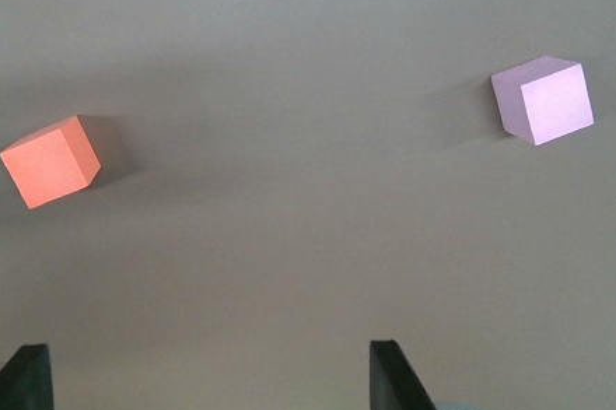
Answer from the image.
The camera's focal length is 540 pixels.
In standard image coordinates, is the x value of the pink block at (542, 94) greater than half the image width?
yes
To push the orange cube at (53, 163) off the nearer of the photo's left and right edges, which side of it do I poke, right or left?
right
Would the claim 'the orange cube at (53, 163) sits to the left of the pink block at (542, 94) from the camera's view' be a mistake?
no
